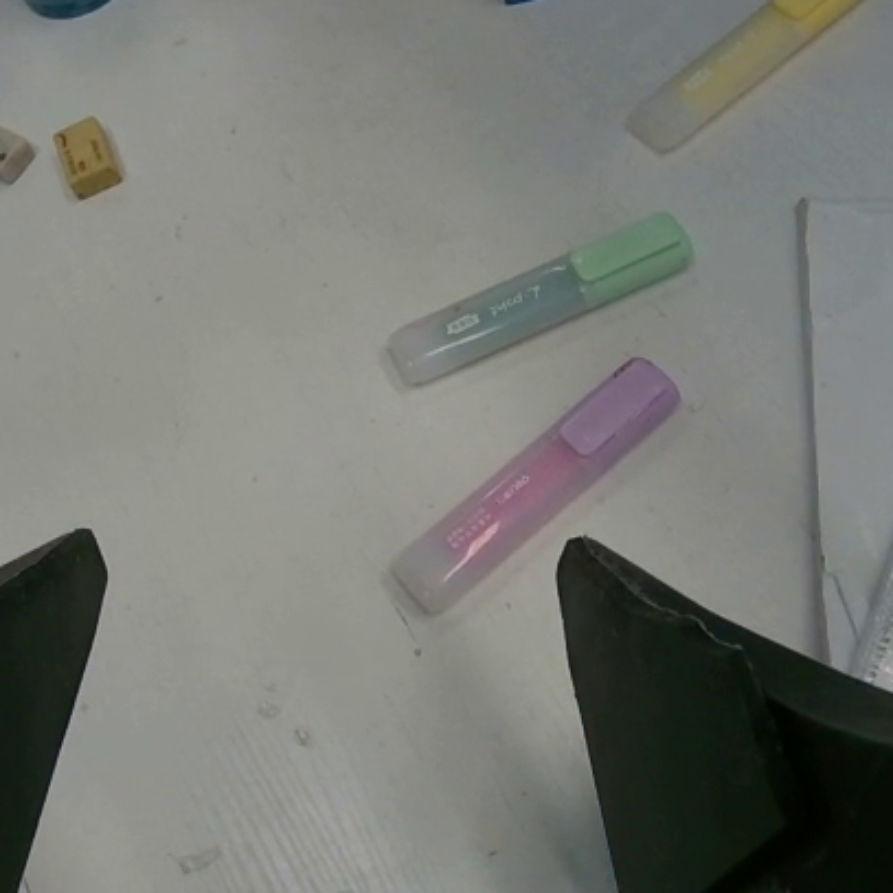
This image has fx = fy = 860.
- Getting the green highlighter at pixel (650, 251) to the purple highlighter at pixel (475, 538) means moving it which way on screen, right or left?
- left
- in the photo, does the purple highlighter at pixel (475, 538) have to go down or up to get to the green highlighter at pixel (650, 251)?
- up
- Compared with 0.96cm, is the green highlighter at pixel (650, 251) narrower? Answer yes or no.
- no
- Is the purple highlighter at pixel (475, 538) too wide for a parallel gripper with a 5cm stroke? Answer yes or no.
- no
